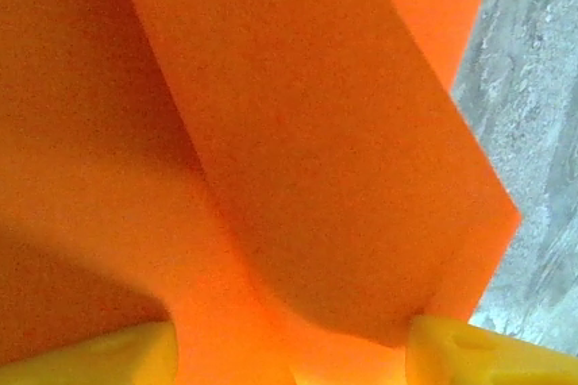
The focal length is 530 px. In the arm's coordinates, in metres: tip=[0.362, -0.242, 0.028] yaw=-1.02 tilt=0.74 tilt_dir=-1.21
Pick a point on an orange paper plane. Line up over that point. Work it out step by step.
Orange paper plane: pixel (286, 92)
Where the gripper would land: (261, 322)
Offset right in the picture ≈ 0.003 m
Offset up in the picture ≈ 0.047 m
Picture right, in the arm's axes = (cos(yaw), sin(yaw)) = (cos(-1.02), sin(-1.02)) = (0.523, -0.852)
Picture up, in the arm's axes = (-sin(yaw), cos(yaw)) = (0.852, 0.523)
Move = offset right * picture right + offset up * picture up = 0.003 * (0.523, -0.852) + 0.047 * (0.852, 0.523) = (0.042, 0.022) m
Goal = tip + move = (0.362, -0.242) + (0.042, 0.022) = (0.404, -0.220) m
Length of the move = sqrt(0.042^2 + 0.022^2) = 0.047 m
Lined up before the move (within 0.02 m)? 0.047 >= 0.02, so no
